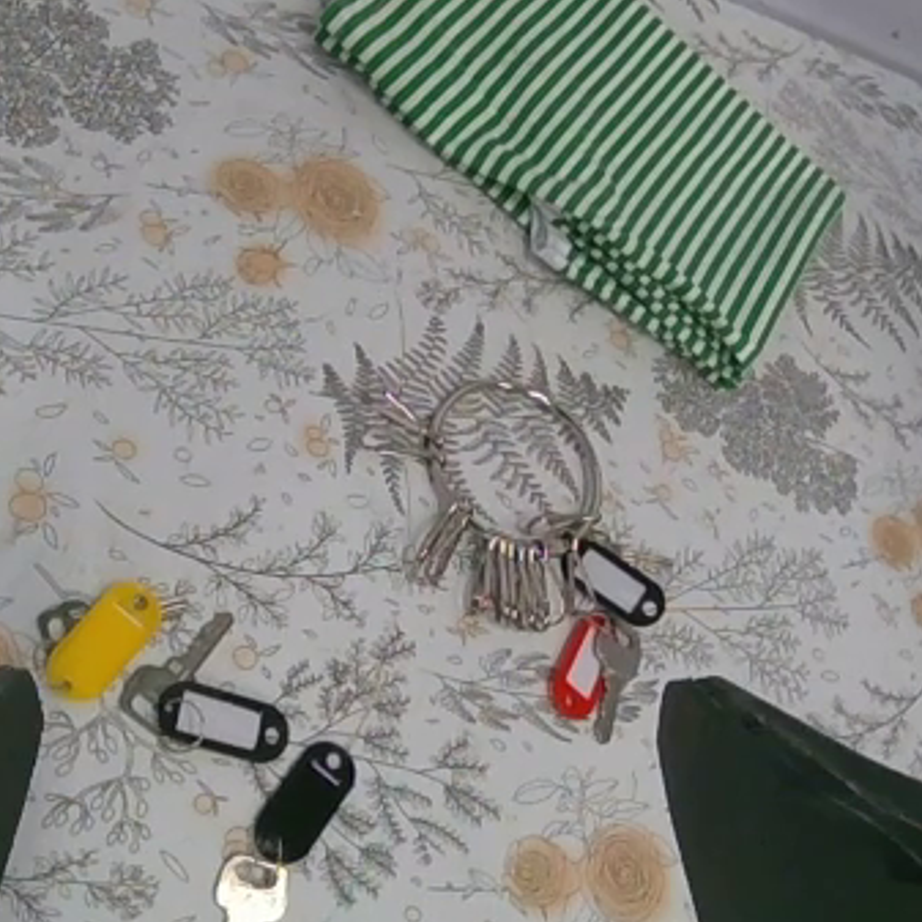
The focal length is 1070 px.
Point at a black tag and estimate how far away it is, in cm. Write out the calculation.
Position in the image: (313, 789)
Endpoints: (267, 856), (340, 750)
Size in pixels = √((340 − 267)² + (856 − 750)²) = 129 px
True size ≈ 4.6 cm
Distance from the camera = focal length × true size ÷ size in pixels = 1070 × 4.6 ÷ 129 = 38.2 cm
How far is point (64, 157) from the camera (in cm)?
42.5
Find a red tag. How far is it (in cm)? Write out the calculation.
Position in the image: (578, 685)
Endpoints: (578, 622), (578, 718)
Size in pixels = 718 − 622 = 96 px
True size ≈ 4.1 cm
Distance from the camera = focal length × true size ÷ size in pixels = 1070 × 4.1 ÷ 96 = 45.7 cm
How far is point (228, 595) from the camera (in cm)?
39.4
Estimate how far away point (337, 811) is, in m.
0.39
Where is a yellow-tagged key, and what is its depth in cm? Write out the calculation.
Position in the image: (124, 619)
Endpoints: (59, 690), (150, 591)
Size in pixels = √((150 − 59)² + (690 − 591)²) = 134 px
True size ≈ 4.6 cm
Distance from the camera = focal length × true size ÷ size in pixels = 1070 × 4.6 ÷ 134 = 36.7 cm
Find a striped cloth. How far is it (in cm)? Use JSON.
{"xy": [493, 31], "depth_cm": 53.1}
